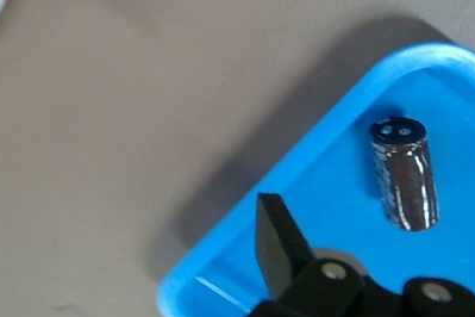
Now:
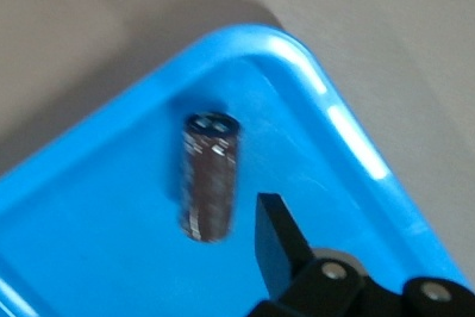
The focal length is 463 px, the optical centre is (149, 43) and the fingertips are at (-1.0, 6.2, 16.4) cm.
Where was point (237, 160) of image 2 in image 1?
[428, 156]
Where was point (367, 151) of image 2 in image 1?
out of view
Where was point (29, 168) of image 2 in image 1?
[252, 202]
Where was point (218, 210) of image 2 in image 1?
[421, 202]
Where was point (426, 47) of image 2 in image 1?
out of view
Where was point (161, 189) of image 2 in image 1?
[364, 191]
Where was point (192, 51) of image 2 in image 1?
[365, 82]
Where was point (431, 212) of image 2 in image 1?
out of view
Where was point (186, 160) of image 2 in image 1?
[381, 165]
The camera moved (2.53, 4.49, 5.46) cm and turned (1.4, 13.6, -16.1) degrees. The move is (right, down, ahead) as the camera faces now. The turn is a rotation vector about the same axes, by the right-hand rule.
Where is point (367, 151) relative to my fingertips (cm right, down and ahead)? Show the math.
Match in image 1: out of view, so can't triangulate
Depth ≈ 21.7 cm
Right of the camera = (x - centre x) × depth / focal length = (367 - 149) × 21.7 / 463 = 10.2 cm
Down from the camera = (y - centre y) × depth / focal length = (151 - 43) × 21.7 / 463 = 5.1 cm
From the fingertips = (right, down, depth) - fingertips = (10.2, 5.1, 21.7) - (-1.0, 6.2, 16.4) = (11.2, -1.1, 5.3) cm
If I closed now, would that point be between the fingertips? no
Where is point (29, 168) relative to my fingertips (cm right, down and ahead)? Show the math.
Match in image 1: (252, 202)
Lens distortion: small
With the camera's turn undone = (252, 202) rotated by (-1.4, -13.6, 16.1) degrees = (93, 220)
Shift in x = 93 - 29 = 64 px
Pixels from centre = 93 - 149 = -56 px
Depth = (focal length × move right - pixels from centre × move ahead) / shift = (463 × 2.53 - (-56) × 5.46) / 64 = (1171.39 - (-305.76)) / 64 = 1477.15 / 64 = 23.1 cm
Right of the camera = (x - centre x) × depth / focal length = (29 - 149) × 23.1 / 463 = -6.0 cm
Down from the camera = (y - centre y) × depth / focal length = (168 - 43) × 23.1 / 463 = 6.2 cm
From the fingertips = (right, down, depth) - fingertips = (-6.0, 6.2, 23.1) - (-1.0, 6.2, 16.4) = (-5.0, 0.0, 6.7) cm
If I closed now, would that point be between the fingertips? no
